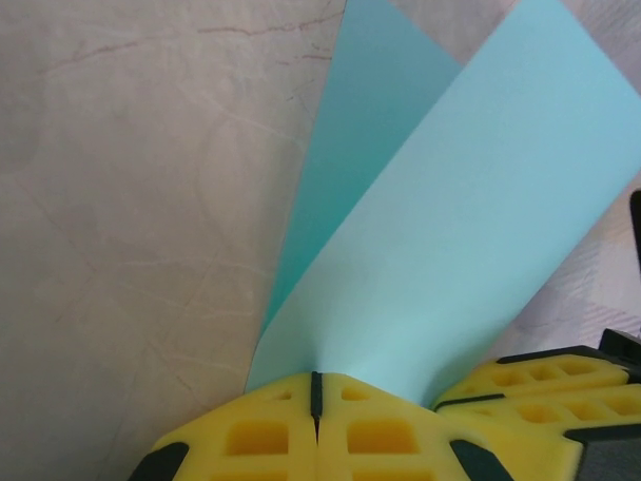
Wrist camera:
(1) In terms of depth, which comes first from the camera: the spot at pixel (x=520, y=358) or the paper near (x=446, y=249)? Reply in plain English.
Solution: Should be the paper near (x=446, y=249).
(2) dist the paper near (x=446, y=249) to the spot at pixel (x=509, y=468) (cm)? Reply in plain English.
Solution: Straight line: 6.3 centimetres.
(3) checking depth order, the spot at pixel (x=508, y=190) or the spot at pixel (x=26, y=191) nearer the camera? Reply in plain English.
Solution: Should be the spot at pixel (x=26, y=191).
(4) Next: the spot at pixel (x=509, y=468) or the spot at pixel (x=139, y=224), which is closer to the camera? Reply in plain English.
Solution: It looks like the spot at pixel (x=139, y=224) is nearer.
